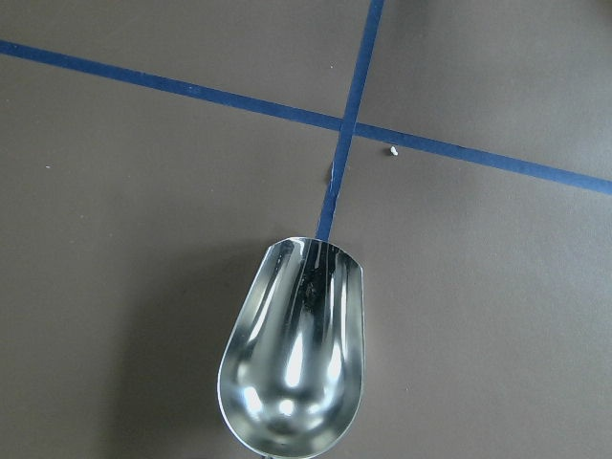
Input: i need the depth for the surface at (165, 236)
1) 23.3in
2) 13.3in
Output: 2
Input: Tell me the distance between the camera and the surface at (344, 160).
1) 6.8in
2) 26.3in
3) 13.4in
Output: 3
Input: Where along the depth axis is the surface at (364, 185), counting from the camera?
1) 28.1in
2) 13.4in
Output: 2
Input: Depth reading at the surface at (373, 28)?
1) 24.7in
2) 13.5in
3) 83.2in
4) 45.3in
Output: 2
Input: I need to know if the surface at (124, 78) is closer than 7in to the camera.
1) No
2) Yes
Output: 1
